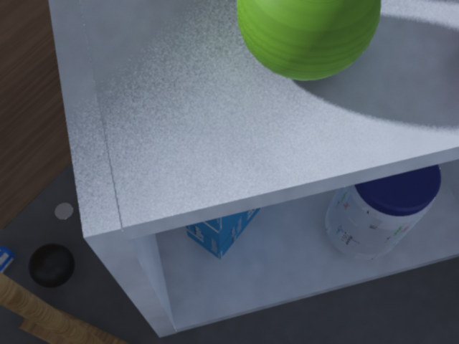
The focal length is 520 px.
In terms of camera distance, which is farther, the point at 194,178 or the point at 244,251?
the point at 244,251

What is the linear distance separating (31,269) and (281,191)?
13.07 inches

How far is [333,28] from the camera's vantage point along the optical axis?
0.218m

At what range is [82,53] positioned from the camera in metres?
0.272

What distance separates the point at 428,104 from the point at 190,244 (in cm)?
31.0

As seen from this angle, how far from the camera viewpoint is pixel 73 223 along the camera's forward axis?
54.3cm

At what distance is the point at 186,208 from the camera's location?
0.769ft

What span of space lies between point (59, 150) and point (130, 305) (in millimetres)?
537

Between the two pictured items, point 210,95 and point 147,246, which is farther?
point 147,246

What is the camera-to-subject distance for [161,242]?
51.7 cm

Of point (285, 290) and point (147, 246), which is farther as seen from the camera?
point (285, 290)

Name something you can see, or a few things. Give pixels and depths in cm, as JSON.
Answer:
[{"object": "ball", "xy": [51, 265], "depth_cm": 48.1}]

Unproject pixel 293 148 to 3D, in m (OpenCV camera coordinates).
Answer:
(0.031, -0.011, 0.248)

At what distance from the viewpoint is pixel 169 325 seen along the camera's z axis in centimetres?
45.1

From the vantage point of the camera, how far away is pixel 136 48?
0.274 meters

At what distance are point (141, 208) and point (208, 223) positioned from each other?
204 millimetres

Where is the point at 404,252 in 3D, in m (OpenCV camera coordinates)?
(0.174, 0.080, 0.514)

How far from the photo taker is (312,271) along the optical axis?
505mm
